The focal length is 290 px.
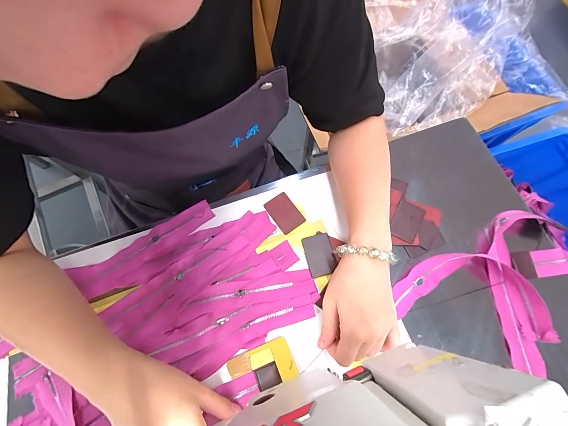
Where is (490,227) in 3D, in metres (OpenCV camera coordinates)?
(0.277, 0.020, 0.382)

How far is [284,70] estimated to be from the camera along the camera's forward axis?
25.0cm

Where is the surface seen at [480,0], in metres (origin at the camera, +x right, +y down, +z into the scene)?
(0.391, -0.423, 0.568)

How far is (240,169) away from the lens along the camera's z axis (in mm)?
473

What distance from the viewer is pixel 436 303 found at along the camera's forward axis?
41.8 cm

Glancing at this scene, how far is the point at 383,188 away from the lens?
1.106 feet

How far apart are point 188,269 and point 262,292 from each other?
0.10 metres

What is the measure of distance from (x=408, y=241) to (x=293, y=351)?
0.650 ft

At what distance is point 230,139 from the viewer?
303mm

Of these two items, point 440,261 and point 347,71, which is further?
point 440,261

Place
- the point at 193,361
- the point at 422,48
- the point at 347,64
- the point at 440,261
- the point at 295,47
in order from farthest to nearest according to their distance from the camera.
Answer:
the point at 422,48 > the point at 440,261 > the point at 193,361 > the point at 347,64 > the point at 295,47

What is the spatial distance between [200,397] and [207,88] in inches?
11.48

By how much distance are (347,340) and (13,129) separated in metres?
0.34

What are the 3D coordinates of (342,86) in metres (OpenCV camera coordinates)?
(0.063, -0.136, 0.306)

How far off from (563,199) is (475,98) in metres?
0.36

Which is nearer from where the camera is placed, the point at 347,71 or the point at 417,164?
the point at 347,71

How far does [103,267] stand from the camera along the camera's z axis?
0.36 metres

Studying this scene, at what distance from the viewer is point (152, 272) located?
352 millimetres

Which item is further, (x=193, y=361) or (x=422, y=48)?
(x=422, y=48)

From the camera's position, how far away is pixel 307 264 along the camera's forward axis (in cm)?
36.1

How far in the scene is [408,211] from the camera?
1.250 ft

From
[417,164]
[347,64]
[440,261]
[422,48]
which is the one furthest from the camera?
[422,48]

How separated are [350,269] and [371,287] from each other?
27 mm
